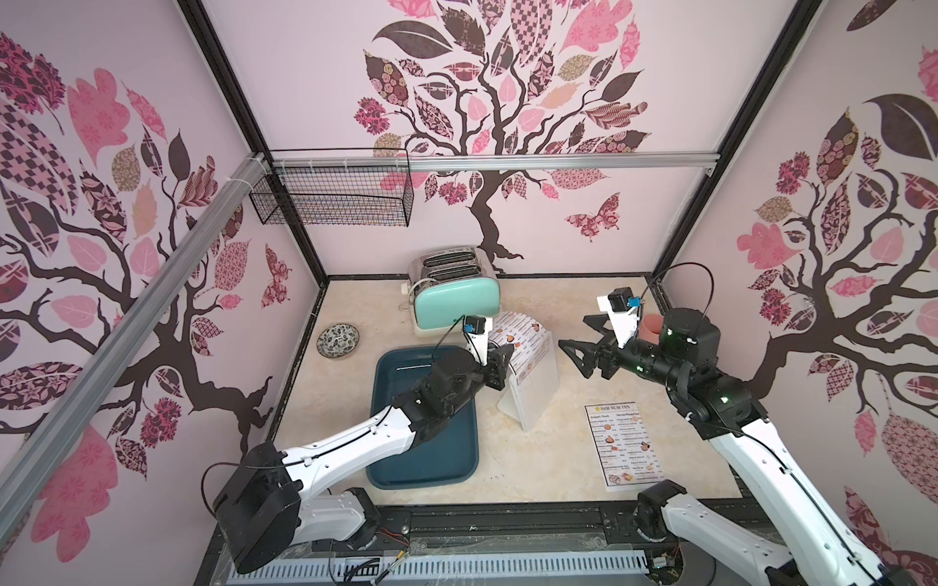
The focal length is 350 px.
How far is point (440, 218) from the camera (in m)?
1.100
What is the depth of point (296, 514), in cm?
42.0
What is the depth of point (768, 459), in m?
0.429
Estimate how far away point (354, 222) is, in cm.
88.5
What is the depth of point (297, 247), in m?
1.119
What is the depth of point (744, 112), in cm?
84.9
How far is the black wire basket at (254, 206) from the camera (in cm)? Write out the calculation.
Real size ≈ 8.3 cm
Edges: (249, 189), (260, 223)
Apparent size = √((260 - 249)² + (223 - 189)²) = 36 px
Distance from the camera = focal length × real size / apparent size = 350 × 8.3 / 36 = 80.7 cm
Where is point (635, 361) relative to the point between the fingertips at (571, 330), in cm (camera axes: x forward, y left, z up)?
-10.1, -7.5, -4.2
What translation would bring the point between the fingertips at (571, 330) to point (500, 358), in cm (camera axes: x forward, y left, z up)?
2.6, 13.1, -5.5
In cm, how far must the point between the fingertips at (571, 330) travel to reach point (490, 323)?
15.2
